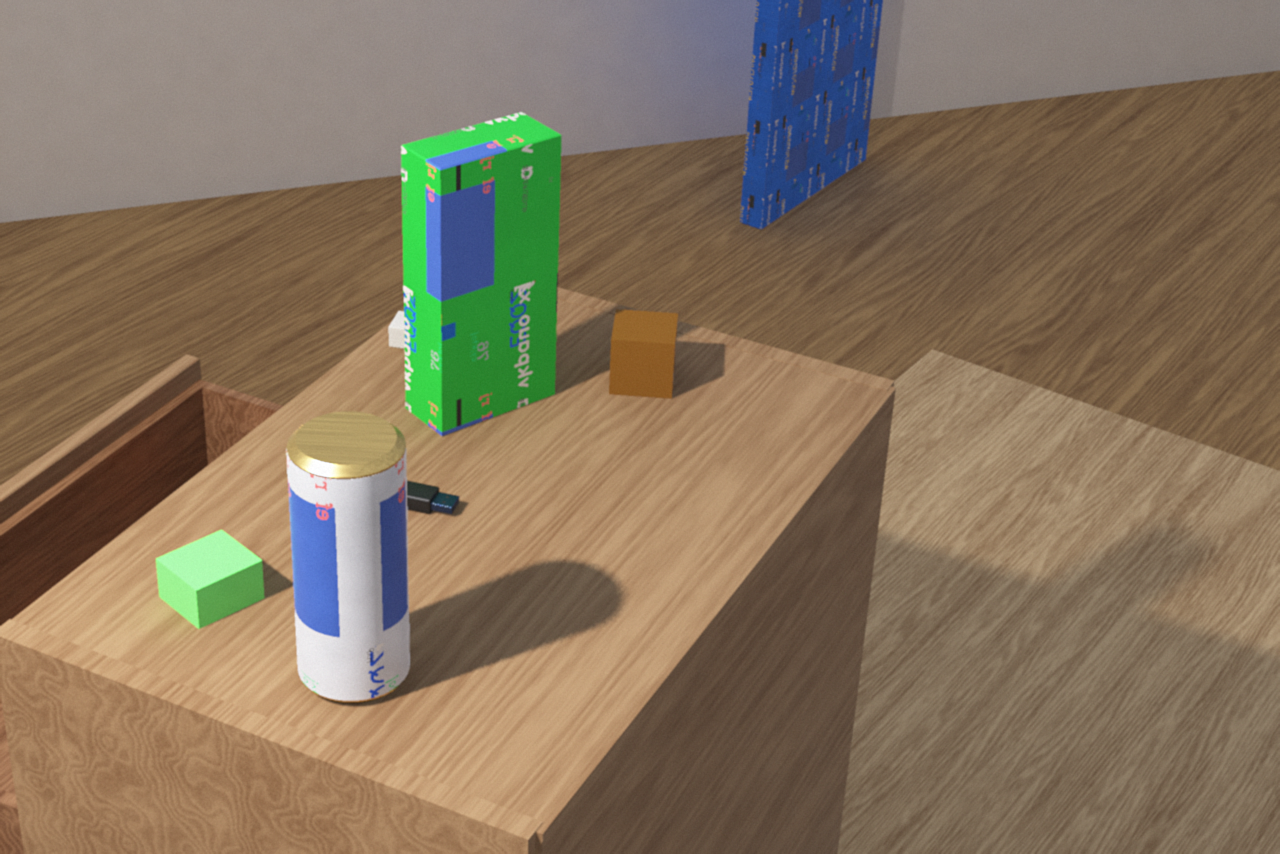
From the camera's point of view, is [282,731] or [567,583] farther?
[567,583]

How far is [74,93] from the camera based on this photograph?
13.456ft

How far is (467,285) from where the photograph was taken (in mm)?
1162

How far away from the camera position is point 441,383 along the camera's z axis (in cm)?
118.3

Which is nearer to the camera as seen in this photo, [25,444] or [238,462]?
[238,462]

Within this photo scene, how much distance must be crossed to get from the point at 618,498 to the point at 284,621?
0.668 feet

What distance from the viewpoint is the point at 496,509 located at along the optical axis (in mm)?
1142

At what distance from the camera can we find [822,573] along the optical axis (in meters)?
1.234

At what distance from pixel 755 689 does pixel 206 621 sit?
310 mm

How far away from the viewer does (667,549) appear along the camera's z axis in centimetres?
111.8

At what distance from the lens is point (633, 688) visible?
101.8 cm

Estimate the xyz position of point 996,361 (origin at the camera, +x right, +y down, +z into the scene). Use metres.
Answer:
(0.653, -0.120, 3.887)

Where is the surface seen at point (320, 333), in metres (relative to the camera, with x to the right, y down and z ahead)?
(-0.582, -0.170, 3.865)

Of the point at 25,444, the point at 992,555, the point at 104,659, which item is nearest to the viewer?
the point at 104,659

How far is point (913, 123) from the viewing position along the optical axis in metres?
4.793

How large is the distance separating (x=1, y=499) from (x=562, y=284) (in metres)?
2.751

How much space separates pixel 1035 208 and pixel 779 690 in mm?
3367
